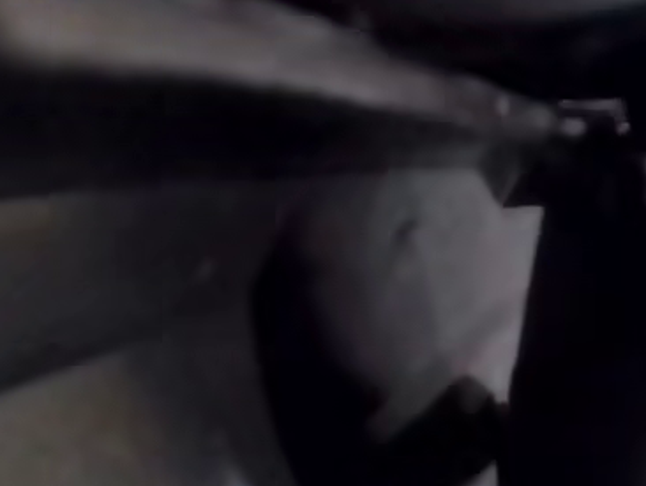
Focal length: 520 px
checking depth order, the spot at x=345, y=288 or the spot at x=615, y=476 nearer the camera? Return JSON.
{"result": "spot at x=615, y=476"}

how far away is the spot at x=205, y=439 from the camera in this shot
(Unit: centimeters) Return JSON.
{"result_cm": 7.2}

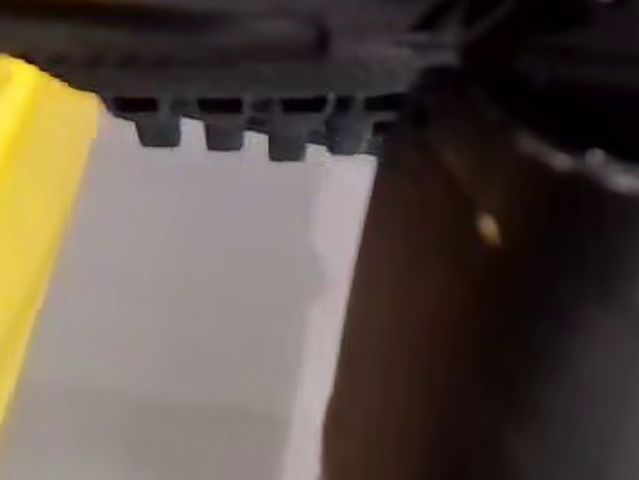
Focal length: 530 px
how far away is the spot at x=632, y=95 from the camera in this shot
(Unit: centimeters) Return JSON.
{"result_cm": 5.1}

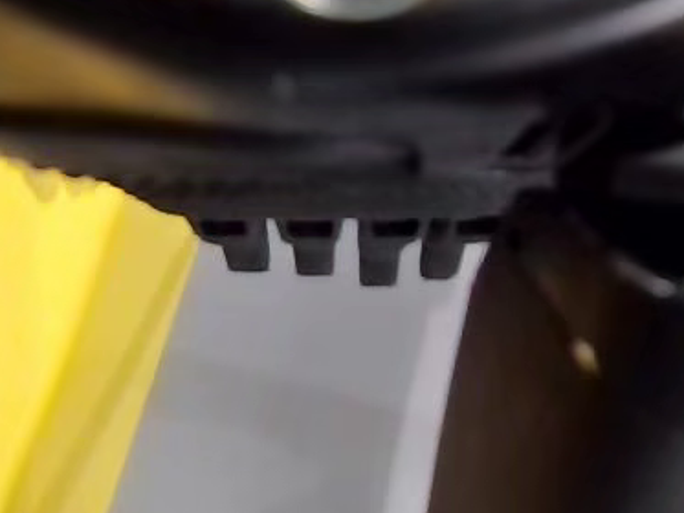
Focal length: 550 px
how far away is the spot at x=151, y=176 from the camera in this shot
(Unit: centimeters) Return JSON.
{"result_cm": 6.9}

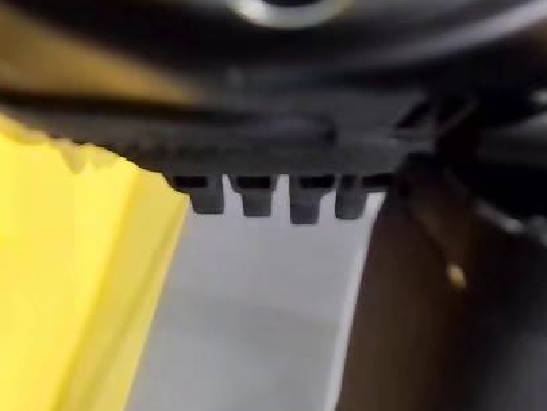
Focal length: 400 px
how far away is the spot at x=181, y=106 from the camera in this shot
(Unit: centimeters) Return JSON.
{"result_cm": 5.5}

